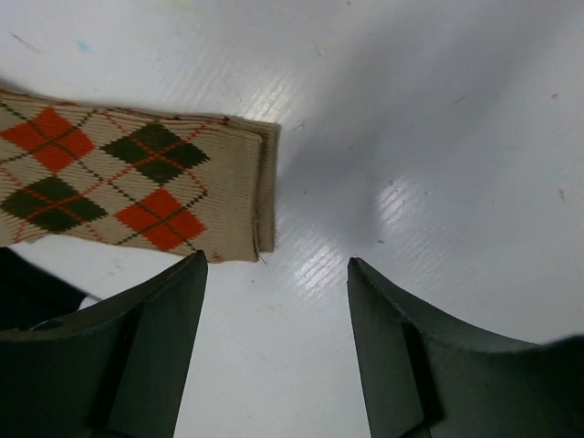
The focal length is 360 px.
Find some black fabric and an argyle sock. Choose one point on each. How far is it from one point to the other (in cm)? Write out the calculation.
Black fabric: at (35, 297), depth ≈ 23.5 cm
Argyle sock: at (179, 184), depth ≈ 19.6 cm
Offset in the image plane ≈ 13.0 cm
Depth offset = 23.5 - 19.6 = 3.9 cm
Total distance = √(offset in the image plane² + depth offset²) = √(13.0² + 3.9²) = 13.6 cm
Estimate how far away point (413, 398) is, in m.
0.069
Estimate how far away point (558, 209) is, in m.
0.183
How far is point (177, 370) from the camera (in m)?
0.114
